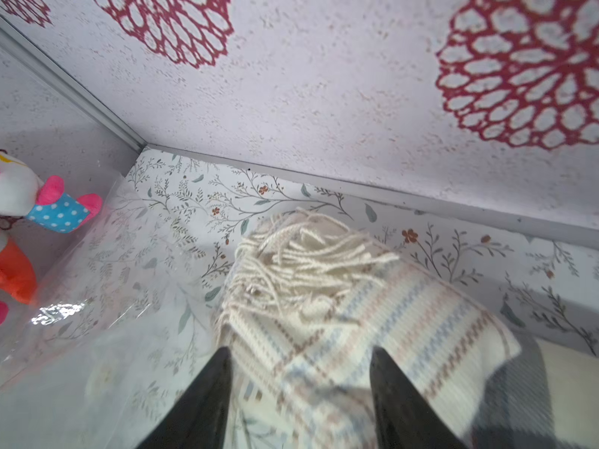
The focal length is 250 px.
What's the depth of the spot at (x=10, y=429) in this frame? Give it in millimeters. 406 millimeters
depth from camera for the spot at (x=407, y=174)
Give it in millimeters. 346 millimeters
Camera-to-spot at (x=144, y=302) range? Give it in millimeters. 427 millimeters
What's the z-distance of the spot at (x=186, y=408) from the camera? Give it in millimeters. 65 millimeters
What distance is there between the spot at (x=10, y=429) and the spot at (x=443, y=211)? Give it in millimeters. 728 millimeters
